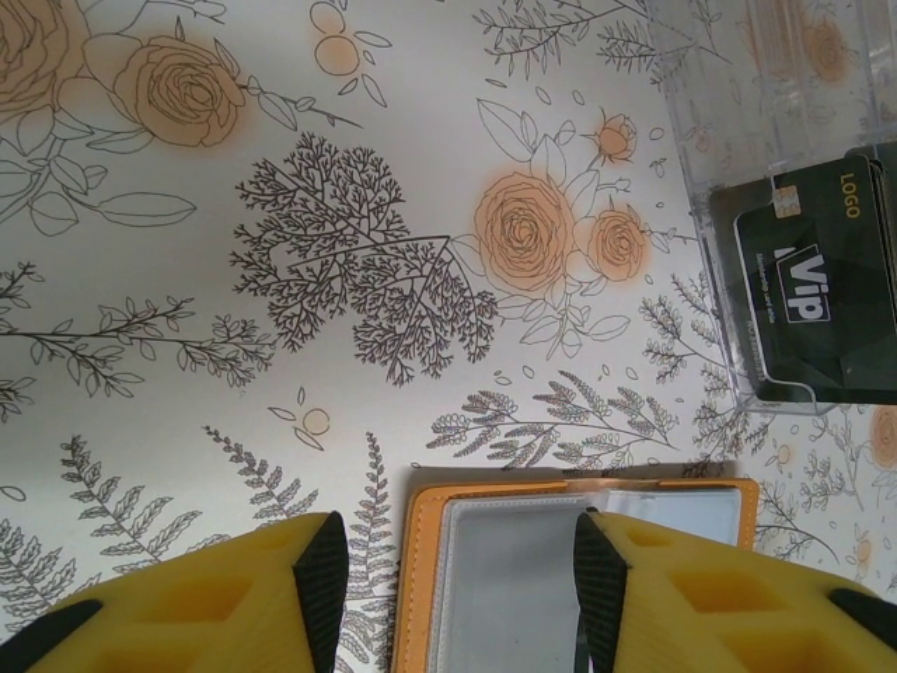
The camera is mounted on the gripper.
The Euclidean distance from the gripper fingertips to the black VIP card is 183 millimeters.
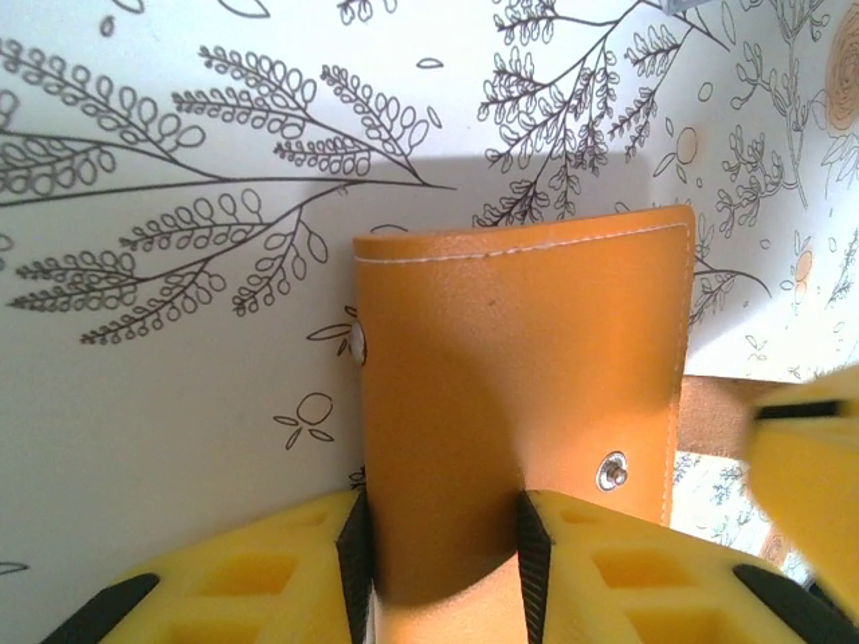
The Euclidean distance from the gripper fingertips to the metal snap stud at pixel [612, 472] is 37 millimeters.
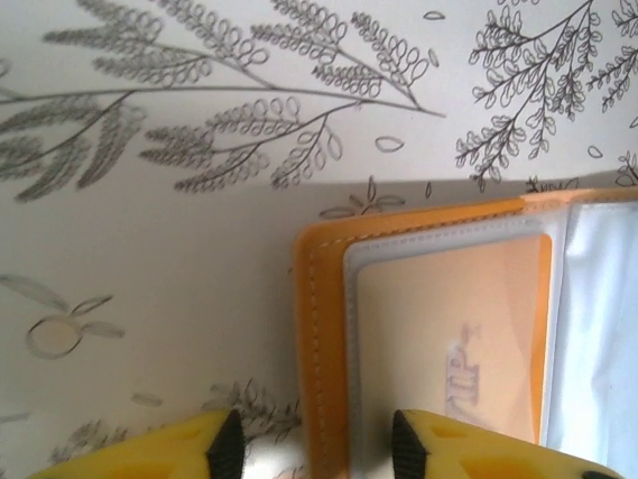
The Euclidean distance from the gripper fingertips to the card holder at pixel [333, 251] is 39 millimeters.
